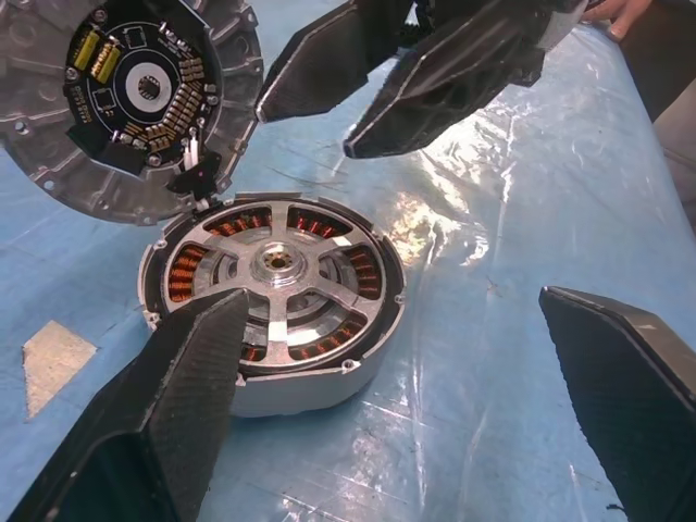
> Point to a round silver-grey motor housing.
x=314, y=384
